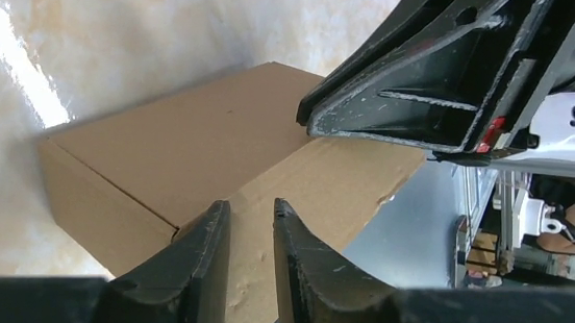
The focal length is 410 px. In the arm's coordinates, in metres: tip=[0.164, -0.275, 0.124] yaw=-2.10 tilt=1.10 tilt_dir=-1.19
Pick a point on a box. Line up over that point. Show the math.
Box: pixel (133, 173)
Going straight down, the gripper lands at: (232, 207)
Offset right in the picture ≈ -0.015 m
Offset up in the picture ≈ 0.011 m
Picture right, in the arm's axes = (cos(yaw), sin(yaw)) = (cos(-2.10), sin(-2.10)) = (-0.505, -0.863)
Picture up, in the arm's axes = (-sin(yaw), cos(yaw)) = (0.863, -0.505)
Move = offset right · picture right + offset up · picture up = -0.015 · (-0.505, -0.863) + 0.011 · (0.863, -0.505) = (0.017, 0.007) m
Target = tip + move = (0.164, -0.275) + (0.017, 0.007) = (0.181, -0.268) m
Distance to move = √(0.017² + 0.007²) = 0.018 m
Already lined up (within 0.02 m)? 0.018 < 0.02, so yes
